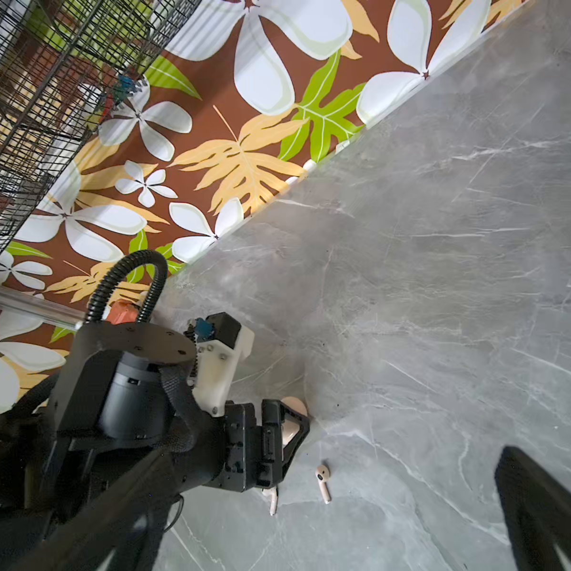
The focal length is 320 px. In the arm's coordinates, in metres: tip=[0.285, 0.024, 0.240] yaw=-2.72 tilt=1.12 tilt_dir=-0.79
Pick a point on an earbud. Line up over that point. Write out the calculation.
Earbud: pixel (323, 474)
Spot straight below the gripper: (501, 483)
Offset right in the picture ≈ -0.170 m
Offset up in the picture ≈ 0.008 m
Picture right, in the arm's axes = (cos(yaw), sin(yaw)) = (cos(-2.72), sin(-2.72)) = (-0.912, -0.409)
Picture up, in the arm's axes = (-sin(yaw), cos(yaw)) = (0.409, -0.912)
Move = offset right × picture right + offset up × picture up = -0.170 × (-0.912, -0.409) + 0.008 × (0.409, -0.912) = (0.158, 0.062) m
Target = tip + move = (0.285, 0.024) + (0.158, 0.062) = (0.443, 0.086) m
Length of the move = √(0.158² + 0.062²) = 0.170 m
Lined up already (within 0.02 m)? 0.170 ≥ 0.02, so no
